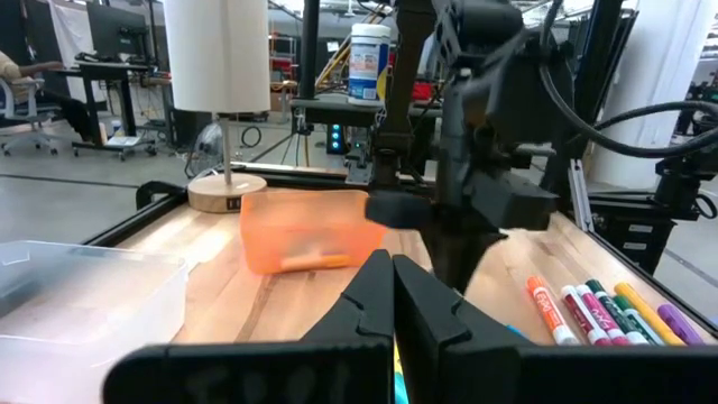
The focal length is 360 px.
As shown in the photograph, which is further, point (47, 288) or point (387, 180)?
point (387, 180)

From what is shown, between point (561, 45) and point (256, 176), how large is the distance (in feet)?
1.672

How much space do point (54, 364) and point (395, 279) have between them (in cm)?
28.1

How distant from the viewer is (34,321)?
1.062 ft

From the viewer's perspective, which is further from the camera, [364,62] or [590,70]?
[364,62]

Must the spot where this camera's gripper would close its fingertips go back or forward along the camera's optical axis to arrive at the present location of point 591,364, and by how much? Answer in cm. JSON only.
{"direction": "back", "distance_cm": 7.3}

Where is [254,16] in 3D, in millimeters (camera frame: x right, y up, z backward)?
(-145, 255, -485)

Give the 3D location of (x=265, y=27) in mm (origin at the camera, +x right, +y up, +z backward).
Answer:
(-137, 252, -510)

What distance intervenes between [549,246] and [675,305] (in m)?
0.153

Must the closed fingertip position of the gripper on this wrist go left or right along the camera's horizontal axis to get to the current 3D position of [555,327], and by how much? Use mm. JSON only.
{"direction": "right", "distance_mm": 167}

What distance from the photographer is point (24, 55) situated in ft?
10.164

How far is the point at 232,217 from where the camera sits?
20.76 inches

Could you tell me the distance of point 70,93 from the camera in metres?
3.081

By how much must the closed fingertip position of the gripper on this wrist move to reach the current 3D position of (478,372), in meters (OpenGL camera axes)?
(0.005, -0.003, 0.061)

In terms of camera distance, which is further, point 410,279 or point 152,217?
point 152,217

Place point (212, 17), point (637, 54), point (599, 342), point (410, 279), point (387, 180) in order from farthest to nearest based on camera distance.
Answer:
point (637, 54) > point (387, 180) > point (212, 17) > point (599, 342) > point (410, 279)

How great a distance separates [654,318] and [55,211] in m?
2.696

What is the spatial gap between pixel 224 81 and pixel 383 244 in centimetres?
30.2

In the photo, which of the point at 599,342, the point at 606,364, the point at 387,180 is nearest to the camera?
the point at 606,364

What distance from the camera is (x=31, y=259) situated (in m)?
0.362

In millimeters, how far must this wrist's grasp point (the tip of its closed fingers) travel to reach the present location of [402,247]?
356

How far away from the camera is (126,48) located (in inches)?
115.29

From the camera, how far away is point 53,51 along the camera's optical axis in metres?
3.246

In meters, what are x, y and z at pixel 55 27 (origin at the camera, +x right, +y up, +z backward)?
(-2.710, 1.575, -3.178)

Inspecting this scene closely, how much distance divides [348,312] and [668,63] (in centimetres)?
368.6

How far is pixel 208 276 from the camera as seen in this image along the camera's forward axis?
37.2 cm

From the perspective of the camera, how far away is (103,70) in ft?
9.162
